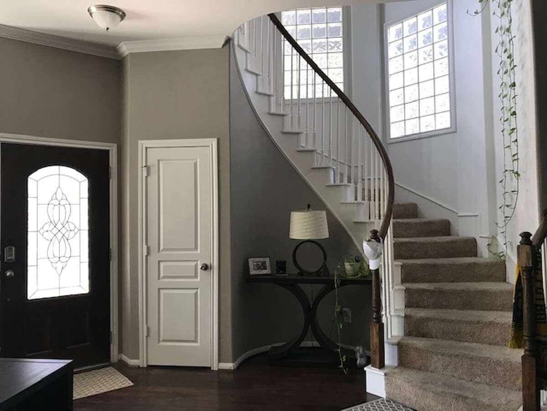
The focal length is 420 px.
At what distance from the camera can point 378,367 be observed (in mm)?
3248

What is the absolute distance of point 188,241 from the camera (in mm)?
3879

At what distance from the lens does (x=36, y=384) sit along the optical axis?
1840 mm

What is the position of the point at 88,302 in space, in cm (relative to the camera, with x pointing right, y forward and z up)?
(-170, 390, -89)

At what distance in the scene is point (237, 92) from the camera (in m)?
4.04

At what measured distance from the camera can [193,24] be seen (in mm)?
3553

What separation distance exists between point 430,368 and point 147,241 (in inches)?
103

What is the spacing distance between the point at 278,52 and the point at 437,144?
218cm

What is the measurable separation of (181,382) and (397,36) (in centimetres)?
471

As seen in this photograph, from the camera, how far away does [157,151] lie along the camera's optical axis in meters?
3.93

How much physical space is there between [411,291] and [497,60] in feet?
7.48

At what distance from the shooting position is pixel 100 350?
3.97 m

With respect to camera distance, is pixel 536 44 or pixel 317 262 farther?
pixel 317 262

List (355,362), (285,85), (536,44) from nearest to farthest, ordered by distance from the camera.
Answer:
(536,44) → (355,362) → (285,85)

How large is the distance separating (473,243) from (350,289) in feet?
4.32

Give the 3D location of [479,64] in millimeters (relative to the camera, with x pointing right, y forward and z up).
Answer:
(2071, 4258, 1417)

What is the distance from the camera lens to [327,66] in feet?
18.8

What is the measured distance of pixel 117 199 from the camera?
4.07 metres

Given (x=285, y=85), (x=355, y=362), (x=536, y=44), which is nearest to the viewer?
(x=536, y=44)

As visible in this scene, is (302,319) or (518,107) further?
(302,319)

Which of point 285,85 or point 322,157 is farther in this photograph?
point 285,85

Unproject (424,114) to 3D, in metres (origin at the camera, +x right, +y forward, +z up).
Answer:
(1.82, 5.10, 1.09)

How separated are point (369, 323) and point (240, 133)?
2.28m
